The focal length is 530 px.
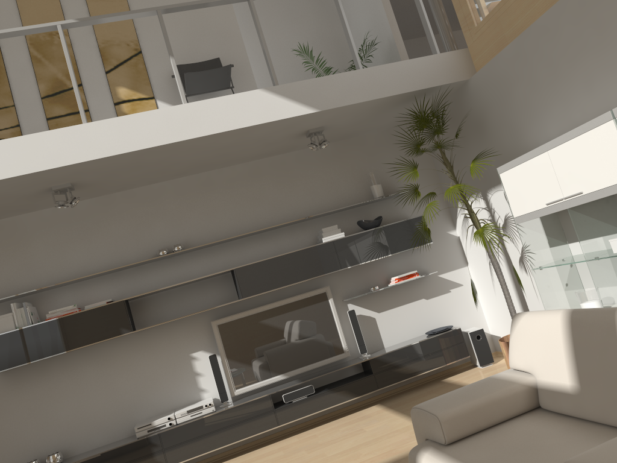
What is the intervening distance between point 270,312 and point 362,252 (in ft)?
3.56

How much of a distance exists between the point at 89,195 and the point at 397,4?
21.0 ft

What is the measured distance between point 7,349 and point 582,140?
184 inches

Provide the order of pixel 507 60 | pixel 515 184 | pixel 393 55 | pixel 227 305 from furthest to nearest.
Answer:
1. pixel 393 55
2. pixel 227 305
3. pixel 507 60
4. pixel 515 184

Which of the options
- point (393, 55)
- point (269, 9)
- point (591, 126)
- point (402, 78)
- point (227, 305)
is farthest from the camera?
point (269, 9)

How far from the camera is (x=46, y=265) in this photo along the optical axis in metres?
4.95

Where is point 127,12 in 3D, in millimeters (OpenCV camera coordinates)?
(-1502, -1812, 4434)

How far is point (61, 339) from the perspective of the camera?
15.1 feet

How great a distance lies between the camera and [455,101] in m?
5.28

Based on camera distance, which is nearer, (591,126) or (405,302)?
(591,126)

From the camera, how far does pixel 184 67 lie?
544 cm

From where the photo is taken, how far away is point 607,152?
3228mm

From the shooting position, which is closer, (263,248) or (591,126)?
(591,126)

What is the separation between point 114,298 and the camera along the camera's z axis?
503 cm

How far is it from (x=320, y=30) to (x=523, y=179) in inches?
165

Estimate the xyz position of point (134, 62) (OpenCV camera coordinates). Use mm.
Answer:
(-1776, -1721, 5441)

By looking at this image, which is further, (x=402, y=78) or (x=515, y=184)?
(x=402, y=78)

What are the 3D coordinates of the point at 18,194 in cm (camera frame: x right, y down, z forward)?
(-239, -31, 440)

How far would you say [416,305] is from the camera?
5.66 metres

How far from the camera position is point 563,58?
12.7 feet

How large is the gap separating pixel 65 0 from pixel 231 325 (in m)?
3.67

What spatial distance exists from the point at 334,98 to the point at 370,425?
2840 millimetres

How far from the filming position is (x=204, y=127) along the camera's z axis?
436 cm
